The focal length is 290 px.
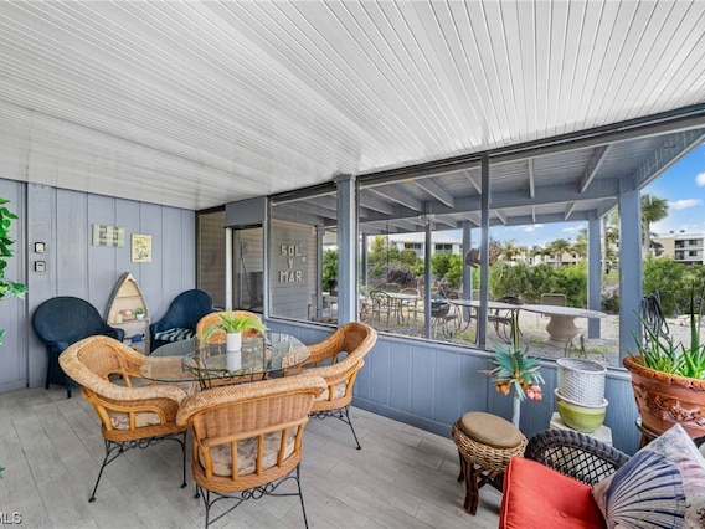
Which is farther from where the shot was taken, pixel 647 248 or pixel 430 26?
pixel 647 248

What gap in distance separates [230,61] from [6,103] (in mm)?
1672

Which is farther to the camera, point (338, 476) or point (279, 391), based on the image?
point (338, 476)

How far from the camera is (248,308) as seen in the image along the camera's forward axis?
4756mm

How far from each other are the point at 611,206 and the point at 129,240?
6054 mm

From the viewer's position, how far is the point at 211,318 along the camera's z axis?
3.23 metres

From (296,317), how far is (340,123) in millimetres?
2885

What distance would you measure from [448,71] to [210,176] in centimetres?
286

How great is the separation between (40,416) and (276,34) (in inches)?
161

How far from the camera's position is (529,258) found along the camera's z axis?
119 inches

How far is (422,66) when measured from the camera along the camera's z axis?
1.57 metres

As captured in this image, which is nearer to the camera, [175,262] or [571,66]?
[571,66]

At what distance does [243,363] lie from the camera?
2.30m

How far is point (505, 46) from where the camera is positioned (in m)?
1.44

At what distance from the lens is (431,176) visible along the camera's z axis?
10.6 ft

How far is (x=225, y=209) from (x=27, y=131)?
2742 millimetres

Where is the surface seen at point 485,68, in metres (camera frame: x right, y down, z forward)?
(0.70, -1.03, 1.60)

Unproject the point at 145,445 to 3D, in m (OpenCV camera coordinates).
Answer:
(-1.50, 1.31, 2.04)

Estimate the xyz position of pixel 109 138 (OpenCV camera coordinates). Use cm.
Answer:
(-203, -105, 233)

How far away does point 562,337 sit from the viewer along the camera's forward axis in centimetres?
288

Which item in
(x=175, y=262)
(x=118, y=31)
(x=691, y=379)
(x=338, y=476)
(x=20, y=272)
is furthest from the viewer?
(x=175, y=262)

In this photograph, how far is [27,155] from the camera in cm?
266

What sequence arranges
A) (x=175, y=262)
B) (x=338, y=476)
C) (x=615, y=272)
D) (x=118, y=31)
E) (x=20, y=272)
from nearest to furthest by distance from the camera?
(x=118, y=31)
(x=338, y=476)
(x=615, y=272)
(x=20, y=272)
(x=175, y=262)
